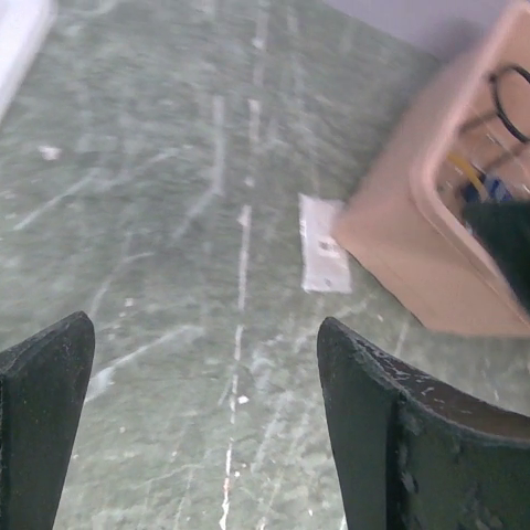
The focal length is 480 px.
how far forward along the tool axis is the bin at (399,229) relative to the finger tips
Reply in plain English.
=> The gripper's remaining advance to be level with the bin at (399,229) is 198 millimeters.
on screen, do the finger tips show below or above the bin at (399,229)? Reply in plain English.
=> The finger tips appear below the bin at (399,229) in the photo.
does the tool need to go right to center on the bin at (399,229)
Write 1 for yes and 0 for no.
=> 1
